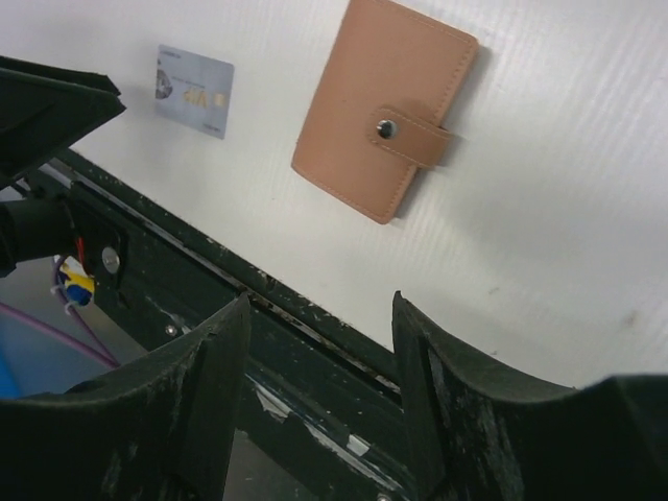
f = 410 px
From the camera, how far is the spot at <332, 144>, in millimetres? The camera is 236 millimetres from the spot at <332, 144>.
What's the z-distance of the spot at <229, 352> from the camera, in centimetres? About 12.0 centimetres.
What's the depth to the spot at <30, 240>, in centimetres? The camera is 40.0 centimetres from the spot at <30, 240>.
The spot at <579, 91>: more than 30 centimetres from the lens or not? No
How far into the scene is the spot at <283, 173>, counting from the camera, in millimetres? I'd estimate 281 millimetres.
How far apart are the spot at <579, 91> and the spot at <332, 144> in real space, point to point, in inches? Roughly 4.9 inches.
